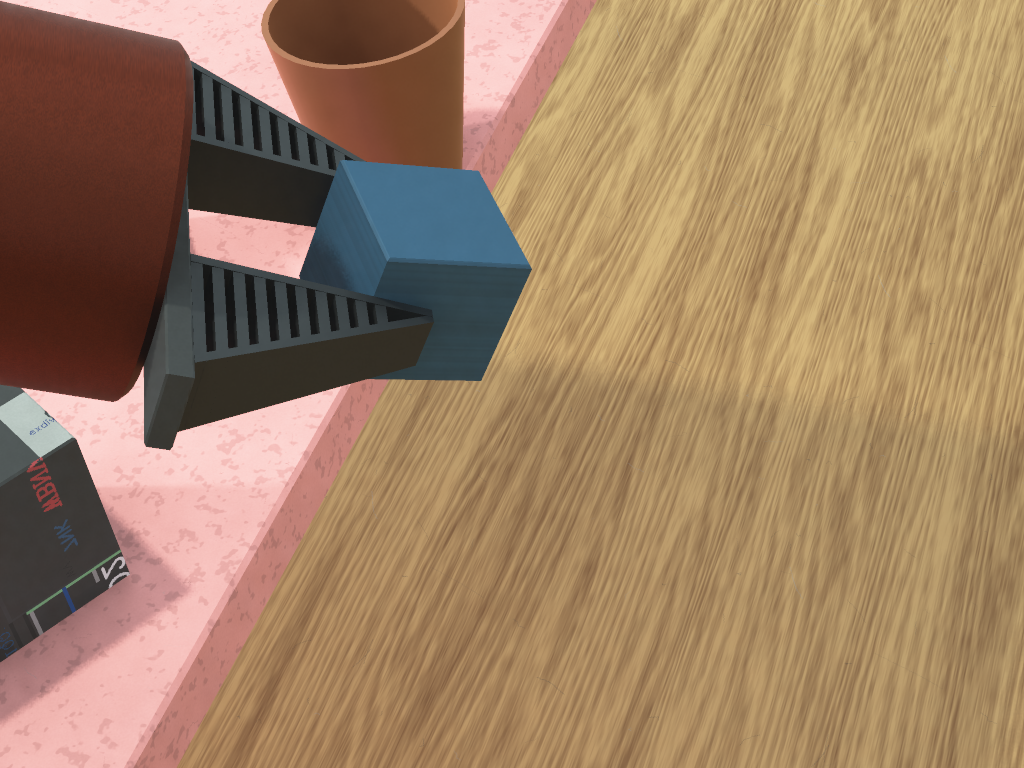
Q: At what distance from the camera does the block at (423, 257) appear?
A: The block at (423, 257) has a depth from the camera of 41.5 cm.
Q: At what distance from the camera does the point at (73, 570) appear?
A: The point at (73, 570) has a depth from the camera of 64.7 cm.
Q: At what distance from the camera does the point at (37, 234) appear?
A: The point at (37, 234) has a depth from the camera of 37.2 cm.
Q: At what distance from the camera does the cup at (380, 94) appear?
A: The cup at (380, 94) has a depth from the camera of 74.7 cm.
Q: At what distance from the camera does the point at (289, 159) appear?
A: The point at (289, 159) has a depth from the camera of 44.4 cm.
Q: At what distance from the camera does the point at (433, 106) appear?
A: The point at (433, 106) has a depth from the camera of 76.5 cm.
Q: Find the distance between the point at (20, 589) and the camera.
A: From the lens, the point at (20, 589) is about 63.4 cm away.
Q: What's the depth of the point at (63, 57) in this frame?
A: As far as I can tell, the point at (63, 57) is 38.2 cm from the camera.
